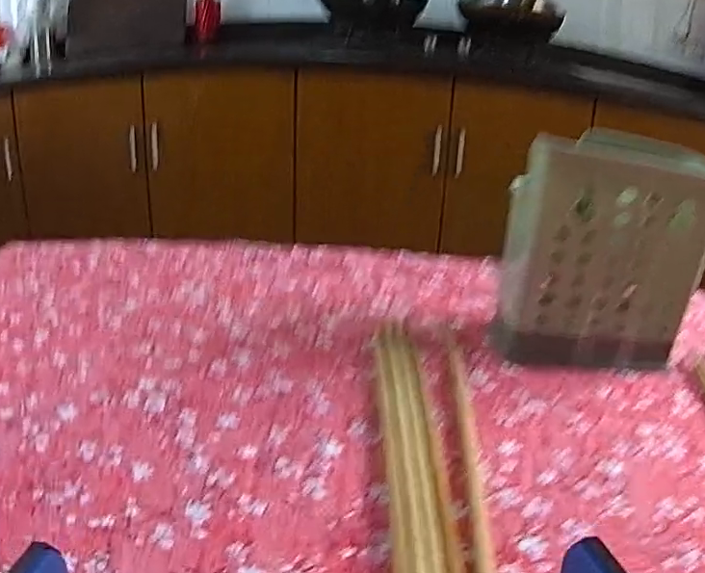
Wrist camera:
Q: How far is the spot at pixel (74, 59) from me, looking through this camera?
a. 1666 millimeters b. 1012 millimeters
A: a
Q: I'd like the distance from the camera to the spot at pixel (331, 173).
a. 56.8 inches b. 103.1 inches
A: a
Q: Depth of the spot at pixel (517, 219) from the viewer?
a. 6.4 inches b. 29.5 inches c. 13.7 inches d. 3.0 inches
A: c
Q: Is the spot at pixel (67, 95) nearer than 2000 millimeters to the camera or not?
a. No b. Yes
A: b
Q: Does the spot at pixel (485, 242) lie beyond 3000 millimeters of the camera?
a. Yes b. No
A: b
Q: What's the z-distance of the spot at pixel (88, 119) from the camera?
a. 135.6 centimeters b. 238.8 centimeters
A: a
